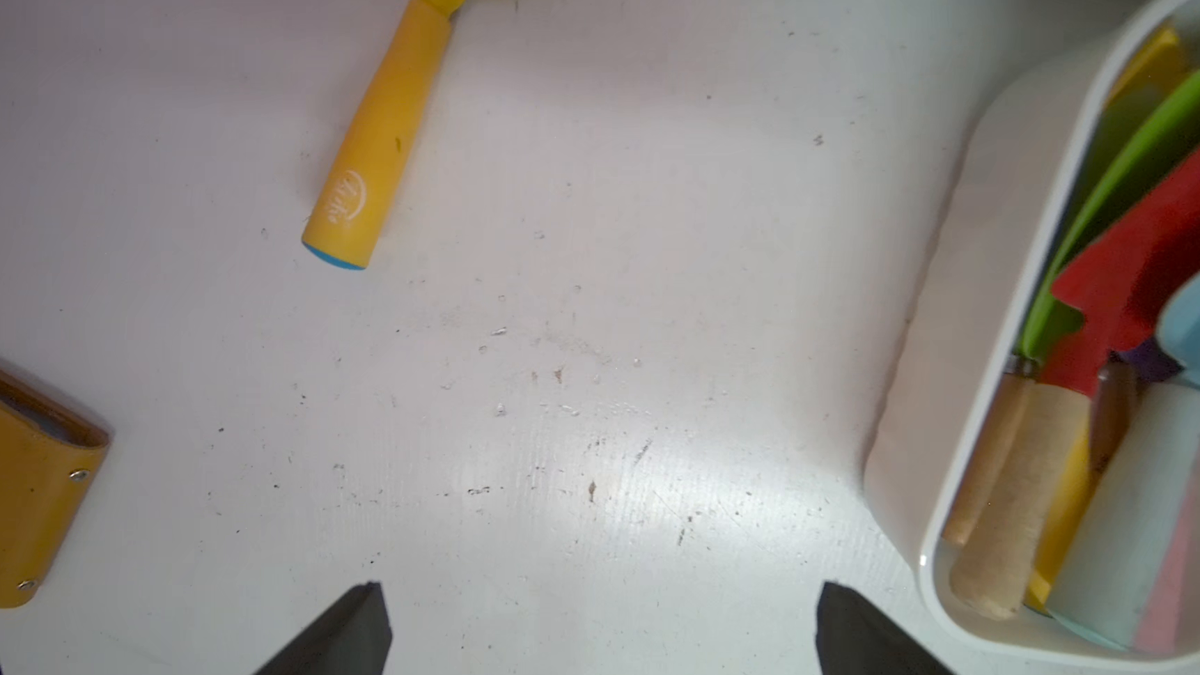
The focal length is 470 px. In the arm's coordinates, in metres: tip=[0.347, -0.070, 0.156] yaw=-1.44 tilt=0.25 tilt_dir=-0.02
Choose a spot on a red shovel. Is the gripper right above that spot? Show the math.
Red shovel: at (1118, 282)
Spot straight below the gripper: (586, 391)
Gap right in the picture ≈ 0.202 m
Gap up in the picture ≈ 0.055 m
Picture right, in the arm's axes = (cos(yaw), sin(yaw)) = (cos(-1.44), sin(-1.44)) = (0.130, -0.991)
Picture up, in the arm's axes = (-sin(yaw), cos(yaw)) = (0.991, 0.130)
Move = gap right × picture right + gap up × picture up = 0.202 × (0.130, -0.991) + 0.055 × (0.991, 0.130) = (0.081, -0.193) m
Target = tip + move = (0.347, -0.070) + (0.081, -0.193) = (0.428, -0.263) m
Length of the move = √(0.081² + (-0.193)²) = 0.209 m
Lined up (within 0.02 m)? 0.209 ≥ 0.02, so no
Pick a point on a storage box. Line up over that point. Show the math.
Storage box: at (1029, 140)
Spot straight below the gripper: (586, 391)
Gap right in the picture ≈ 0.162 m
Gap up in the picture ≈ 0.103 m
Picture right, in the arm's axes = (cos(yaw), sin(yaw)) = (cos(-1.44), sin(-1.44)) = (0.130, -0.991)
Picture up, in the arm's axes = (-sin(yaw), cos(yaw)) = (0.991, 0.130)
Move = gap right × picture right + gap up × picture up = 0.162 × (0.130, -0.991) + 0.103 × (0.991, 0.130) = (0.123, -0.147) m
Target = tip + move = (0.347, -0.070) + (0.123, -0.147) = (0.470, -0.217) m
Length of the move = √(0.123² + (-0.147)²) = 0.192 m
Lined up before the move (within 0.02 m)? 0.192 ≥ 0.02, so no
